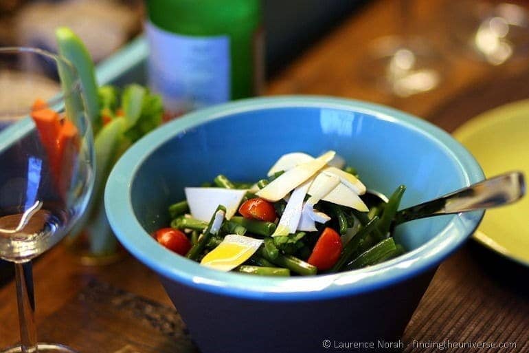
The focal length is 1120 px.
Question: For the green bean at 354,243 and the celery stick at 82,69, whose distance to the camera is larger? Answer in a sentence.
Answer: Between the green bean at 354,243 and the celery stick at 82,69, the greater distance from the camera belongs to the celery stick.

Question: Would you say the metal spoon sits under 1 metre away from the camera?
Answer: yes

Question: Judging by depth only, is the spot at pixel 206,76 nearer to the viewer than the carrot stick at 66,155?
Answer: no

Question: Along the viewing direction, how far away is the cherry tomato at 326,250? I need it in metres. Answer in a sentence.
Answer: The camera sees the cherry tomato at 326,250 at a depth of 0.670 metres.

Question: Does the bowl rim lie beyond 1.2 metres of the camera?
Answer: no

Question: How far do you reckon the carrot stick at 66,155 is from the green bean at 354,243? I need it in metres. Answer in a sentence.
Answer: The vector from the carrot stick at 66,155 to the green bean at 354,243 has a length of 0.185 metres.

Question: Need depth of the spot at pixel 464,297 from the camera. I need it in metres. Answer in a sentence.
Answer: The camera is separated from the spot at pixel 464,297 by 0.767 metres.

Question: What is the distance between the camera and the spot at pixel 178,243? I need it in metres. Answer in a sentence.
Answer: The estimated depth of the spot at pixel 178,243 from the camera is 0.702 metres.

